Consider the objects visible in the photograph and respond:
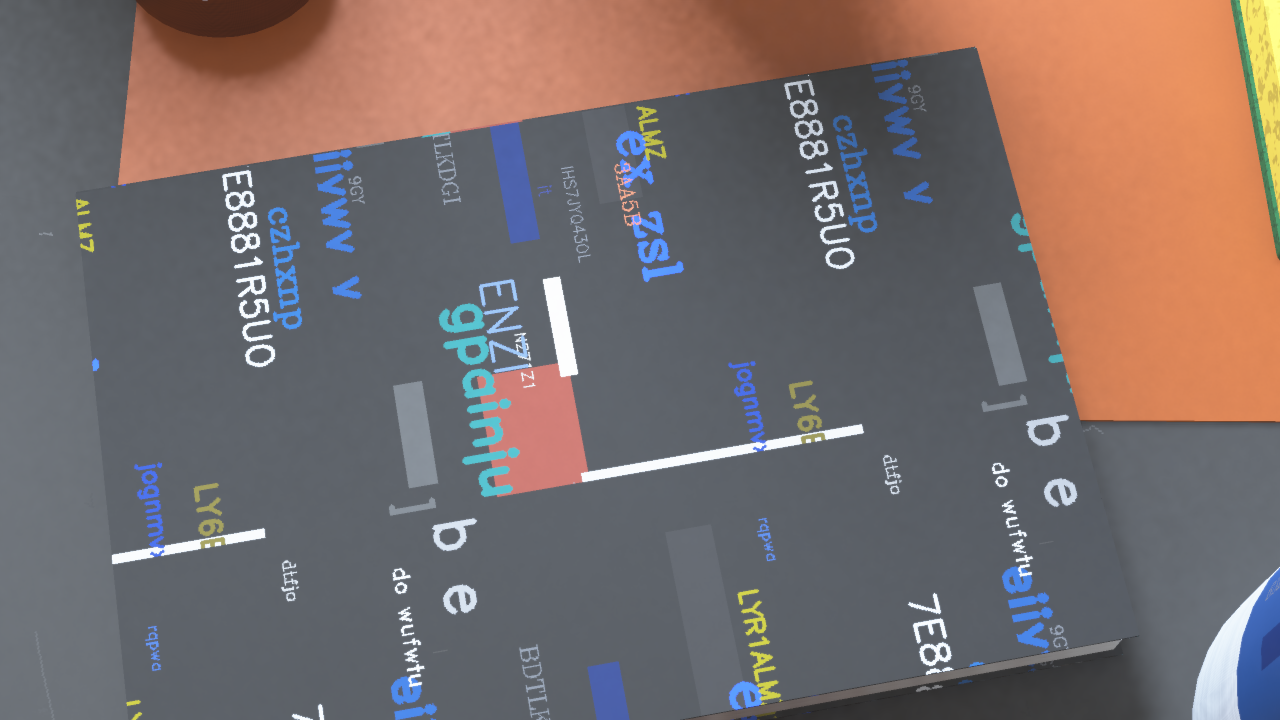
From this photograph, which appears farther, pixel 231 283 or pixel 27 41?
pixel 27 41

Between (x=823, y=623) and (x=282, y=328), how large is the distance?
0.486 feet

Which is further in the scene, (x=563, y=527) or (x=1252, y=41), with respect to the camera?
(x=1252, y=41)

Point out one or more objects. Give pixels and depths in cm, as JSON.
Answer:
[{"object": "book", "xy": [597, 416], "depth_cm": 51.7}]

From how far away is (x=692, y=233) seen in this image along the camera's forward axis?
0.535 meters

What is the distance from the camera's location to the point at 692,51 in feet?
1.886

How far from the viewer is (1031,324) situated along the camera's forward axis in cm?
52.6

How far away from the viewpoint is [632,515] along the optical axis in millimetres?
508

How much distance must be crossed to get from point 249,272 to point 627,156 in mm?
98

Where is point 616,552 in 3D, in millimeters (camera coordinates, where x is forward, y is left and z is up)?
(504, 5, -45)

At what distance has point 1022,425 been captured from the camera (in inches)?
20.34

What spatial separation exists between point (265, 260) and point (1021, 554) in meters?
0.196

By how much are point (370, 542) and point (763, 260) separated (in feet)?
0.387

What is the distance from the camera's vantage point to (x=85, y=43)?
1.887 feet

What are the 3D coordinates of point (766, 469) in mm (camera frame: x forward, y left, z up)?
(512, -30, -26)

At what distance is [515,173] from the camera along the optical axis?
540 mm

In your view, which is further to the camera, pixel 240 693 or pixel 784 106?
pixel 784 106

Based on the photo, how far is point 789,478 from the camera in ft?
1.677
